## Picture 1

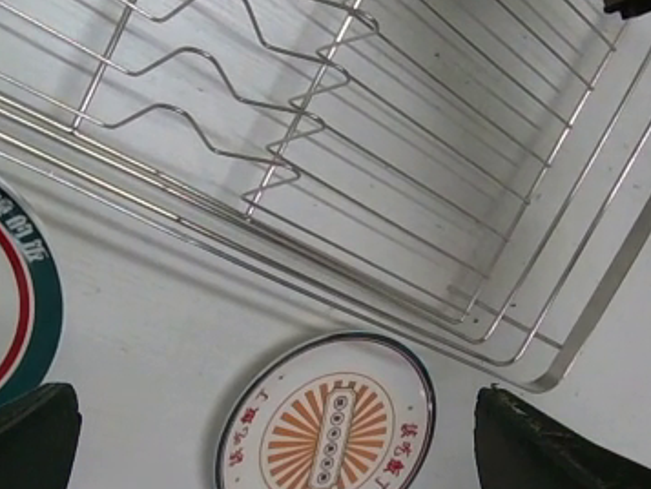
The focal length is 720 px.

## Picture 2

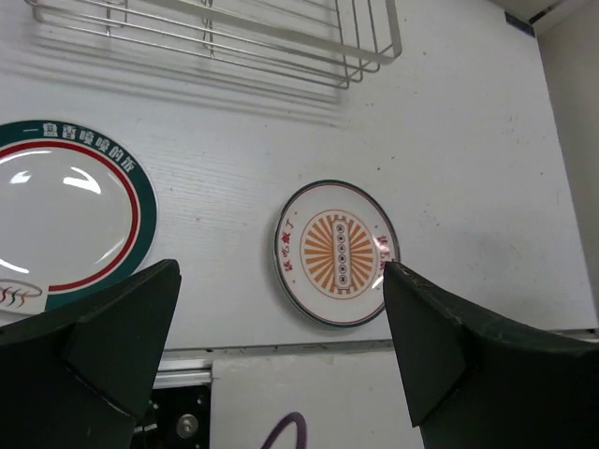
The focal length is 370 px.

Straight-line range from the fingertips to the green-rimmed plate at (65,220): 281 mm.
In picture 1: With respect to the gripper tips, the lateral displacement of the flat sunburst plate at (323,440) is 23 mm to the right.
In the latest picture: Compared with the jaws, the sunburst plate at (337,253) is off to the right.
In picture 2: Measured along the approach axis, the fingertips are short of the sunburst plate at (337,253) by 189 mm.
